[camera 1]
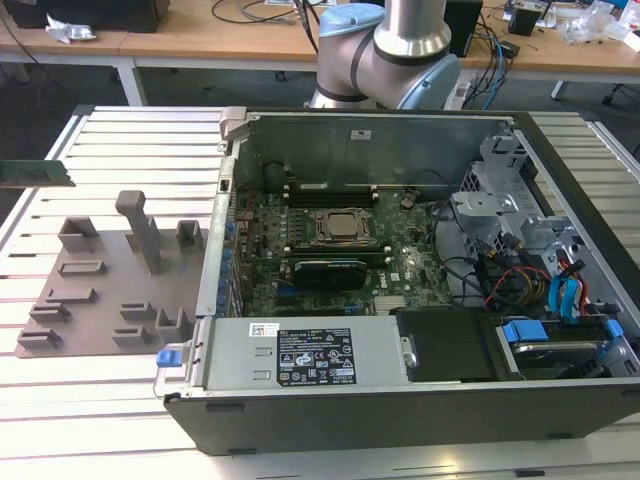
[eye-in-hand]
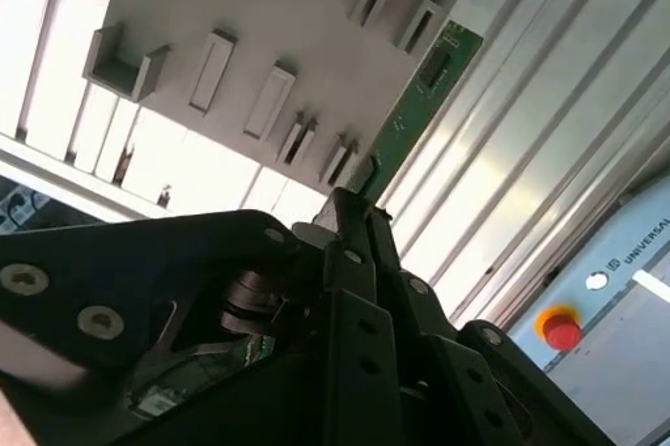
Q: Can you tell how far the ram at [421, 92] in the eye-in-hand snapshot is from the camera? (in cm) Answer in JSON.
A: {"result_cm": 16.7}
